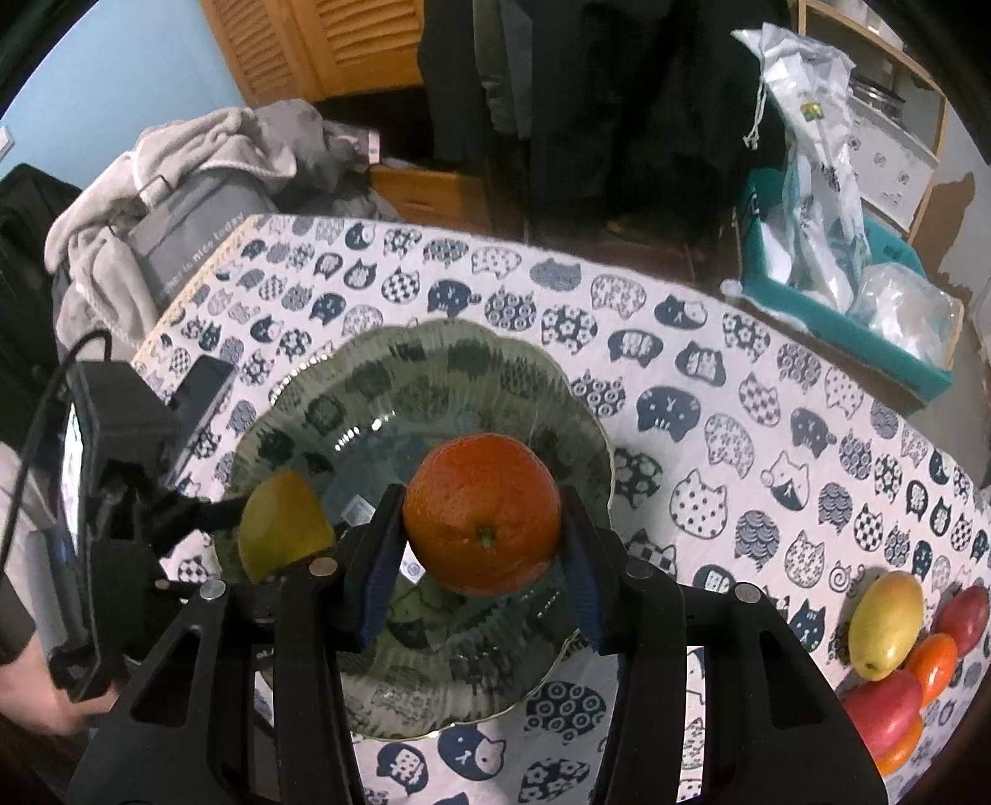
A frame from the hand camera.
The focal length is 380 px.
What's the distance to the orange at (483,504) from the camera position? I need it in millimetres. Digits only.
89
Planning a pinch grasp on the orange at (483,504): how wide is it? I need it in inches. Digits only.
1.7
